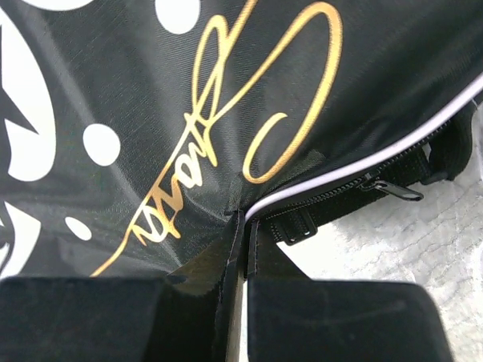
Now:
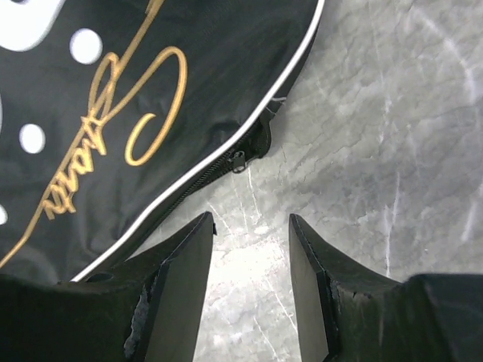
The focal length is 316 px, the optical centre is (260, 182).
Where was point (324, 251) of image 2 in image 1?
on the gripper
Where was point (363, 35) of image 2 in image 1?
out of view
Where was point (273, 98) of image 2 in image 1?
moved
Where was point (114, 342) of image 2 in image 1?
on the gripper
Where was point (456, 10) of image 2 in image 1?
out of view
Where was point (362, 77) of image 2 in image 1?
out of view
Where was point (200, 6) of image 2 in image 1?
out of view
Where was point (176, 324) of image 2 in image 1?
on the gripper
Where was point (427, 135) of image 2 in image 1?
out of view
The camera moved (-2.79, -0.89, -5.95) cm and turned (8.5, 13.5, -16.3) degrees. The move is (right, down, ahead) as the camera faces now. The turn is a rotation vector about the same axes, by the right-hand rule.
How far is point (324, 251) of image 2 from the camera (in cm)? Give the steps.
Match in image 1: it moves with the camera, so can't triangulate
Depth ≈ 9.6 cm
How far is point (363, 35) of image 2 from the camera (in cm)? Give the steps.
Match in image 1: out of view, so can't triangulate
Depth ≈ 18.4 cm
